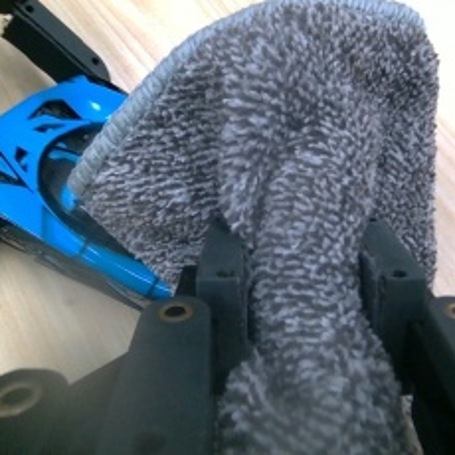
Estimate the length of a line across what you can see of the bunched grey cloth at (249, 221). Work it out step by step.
Physical span ≈ 8.7 cm
Edge pixels: (95, 218), (433, 226)
Apparent span = √((433 - 95)² + (226 - 218)²) = 338 px
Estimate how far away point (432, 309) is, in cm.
7.1
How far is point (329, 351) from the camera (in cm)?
7.0
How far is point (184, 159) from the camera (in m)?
0.10
